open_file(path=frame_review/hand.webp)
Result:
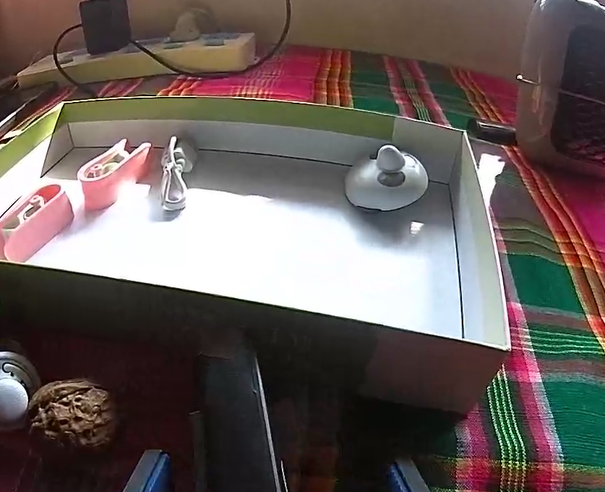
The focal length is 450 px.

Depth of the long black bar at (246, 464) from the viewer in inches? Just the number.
3.6

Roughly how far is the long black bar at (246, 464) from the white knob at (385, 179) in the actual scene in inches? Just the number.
5.9

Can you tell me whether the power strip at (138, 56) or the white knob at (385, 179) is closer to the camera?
white knob

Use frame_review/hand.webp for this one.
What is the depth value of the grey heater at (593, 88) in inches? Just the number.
9.5

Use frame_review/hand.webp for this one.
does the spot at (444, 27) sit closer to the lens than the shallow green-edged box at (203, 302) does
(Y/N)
N

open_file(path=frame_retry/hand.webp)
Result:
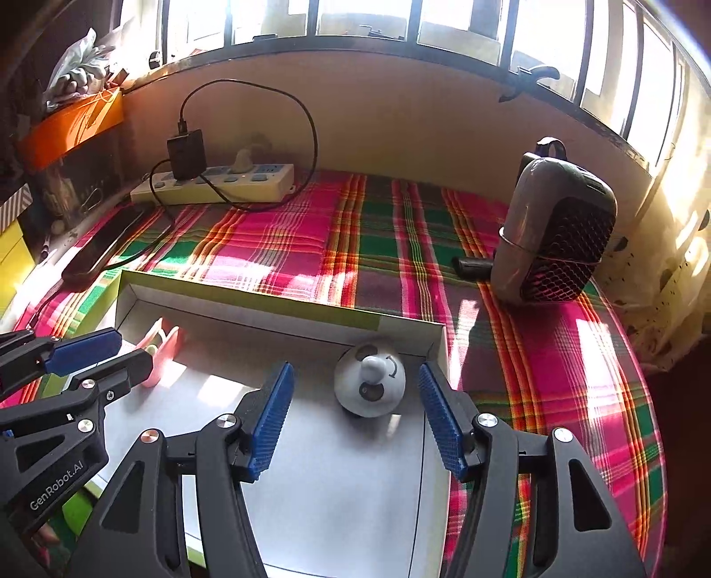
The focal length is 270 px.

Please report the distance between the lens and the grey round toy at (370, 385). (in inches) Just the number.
5.4

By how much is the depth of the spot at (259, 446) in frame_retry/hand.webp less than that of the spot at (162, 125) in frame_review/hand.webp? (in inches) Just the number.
7.1

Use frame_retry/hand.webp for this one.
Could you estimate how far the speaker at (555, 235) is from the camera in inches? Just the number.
6.2

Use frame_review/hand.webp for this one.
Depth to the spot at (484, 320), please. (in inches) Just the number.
5.4

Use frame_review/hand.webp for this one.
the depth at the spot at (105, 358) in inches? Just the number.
5.6

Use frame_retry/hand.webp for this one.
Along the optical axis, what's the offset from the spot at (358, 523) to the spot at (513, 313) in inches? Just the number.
4.3

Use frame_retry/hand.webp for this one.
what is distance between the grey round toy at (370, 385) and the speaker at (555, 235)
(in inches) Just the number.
6.6

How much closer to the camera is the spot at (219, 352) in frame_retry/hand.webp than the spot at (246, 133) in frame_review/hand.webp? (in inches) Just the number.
3.3

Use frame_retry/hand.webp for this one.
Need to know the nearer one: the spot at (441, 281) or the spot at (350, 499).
spot at (350, 499)

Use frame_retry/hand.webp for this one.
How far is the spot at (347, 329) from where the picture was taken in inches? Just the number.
6.3

